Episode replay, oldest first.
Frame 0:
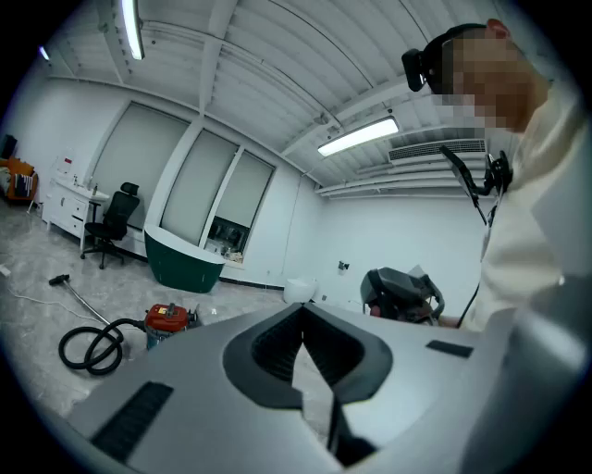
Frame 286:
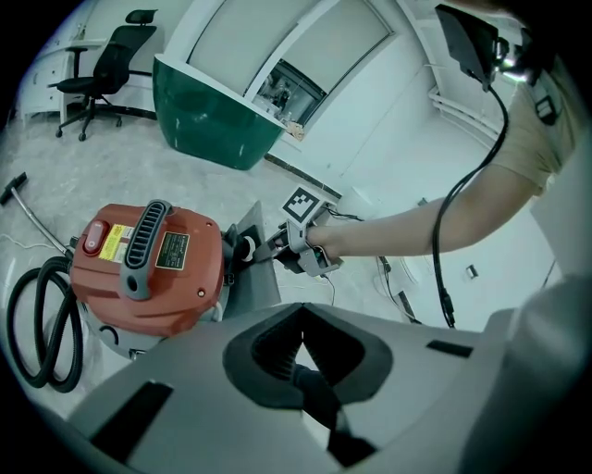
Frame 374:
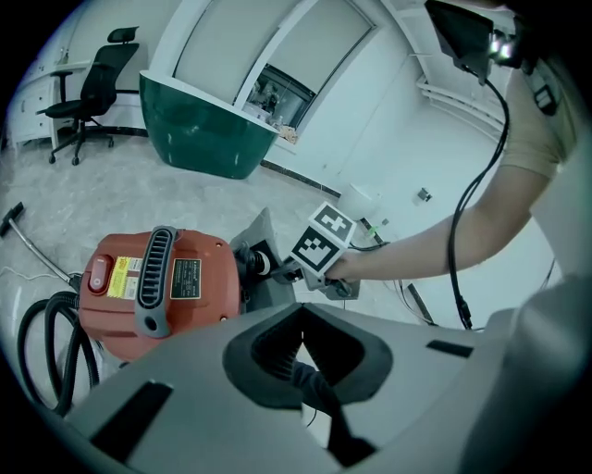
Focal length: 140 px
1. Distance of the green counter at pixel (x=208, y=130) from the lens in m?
0.71 m.
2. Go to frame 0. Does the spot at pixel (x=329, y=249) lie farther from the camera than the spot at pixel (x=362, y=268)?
Yes.
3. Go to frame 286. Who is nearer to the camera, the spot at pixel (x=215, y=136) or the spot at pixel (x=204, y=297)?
The spot at pixel (x=204, y=297).
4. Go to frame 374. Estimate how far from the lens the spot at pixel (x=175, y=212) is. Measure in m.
0.63 m.
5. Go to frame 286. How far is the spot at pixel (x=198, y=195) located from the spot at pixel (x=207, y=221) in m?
0.73 m.
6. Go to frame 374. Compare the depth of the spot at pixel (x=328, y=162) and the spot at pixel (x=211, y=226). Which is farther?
The spot at pixel (x=328, y=162).
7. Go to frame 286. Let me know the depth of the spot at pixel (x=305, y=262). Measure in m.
0.25 m.
